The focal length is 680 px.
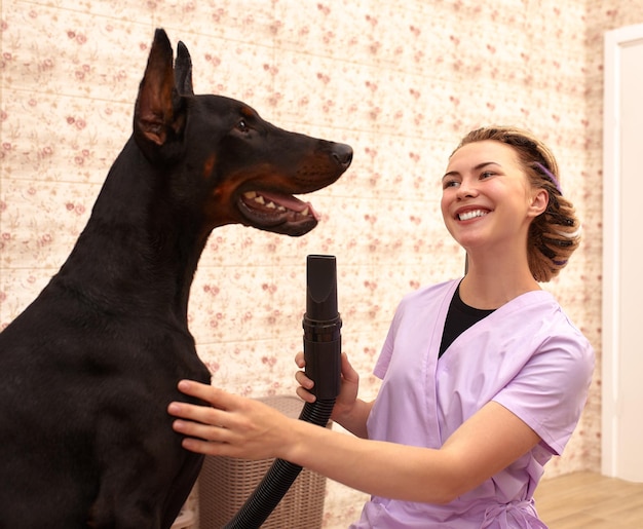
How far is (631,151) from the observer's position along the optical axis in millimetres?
3744

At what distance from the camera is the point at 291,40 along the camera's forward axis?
2850 millimetres

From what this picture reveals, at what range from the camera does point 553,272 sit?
162 cm

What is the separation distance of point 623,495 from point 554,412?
2649 mm

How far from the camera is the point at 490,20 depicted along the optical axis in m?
3.57

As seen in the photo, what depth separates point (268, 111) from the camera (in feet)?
9.19

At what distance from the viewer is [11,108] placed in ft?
7.37

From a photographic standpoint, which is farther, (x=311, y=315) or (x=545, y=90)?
(x=545, y=90)

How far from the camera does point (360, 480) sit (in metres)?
1.09

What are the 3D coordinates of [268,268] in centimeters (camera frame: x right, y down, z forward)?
(-22, 2, 282)

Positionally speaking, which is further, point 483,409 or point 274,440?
point 483,409

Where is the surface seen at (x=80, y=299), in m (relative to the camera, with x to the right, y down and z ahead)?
(-0.33, 0.05, 0.94)

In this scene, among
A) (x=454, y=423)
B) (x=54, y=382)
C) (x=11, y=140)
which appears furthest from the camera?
(x=11, y=140)

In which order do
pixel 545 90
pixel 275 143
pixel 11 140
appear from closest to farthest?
pixel 275 143 < pixel 11 140 < pixel 545 90

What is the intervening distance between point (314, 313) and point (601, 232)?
10.4ft

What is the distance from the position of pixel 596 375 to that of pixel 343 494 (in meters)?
1.74

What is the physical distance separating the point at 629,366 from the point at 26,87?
324cm

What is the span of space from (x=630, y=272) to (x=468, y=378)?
9.15 ft

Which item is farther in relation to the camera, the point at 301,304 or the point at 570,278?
the point at 570,278

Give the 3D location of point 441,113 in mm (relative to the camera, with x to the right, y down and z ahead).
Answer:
(592, -747, 3387)

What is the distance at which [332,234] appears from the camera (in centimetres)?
300

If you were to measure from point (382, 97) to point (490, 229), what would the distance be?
73.9 inches

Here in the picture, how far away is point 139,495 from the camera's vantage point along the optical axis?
0.88 metres
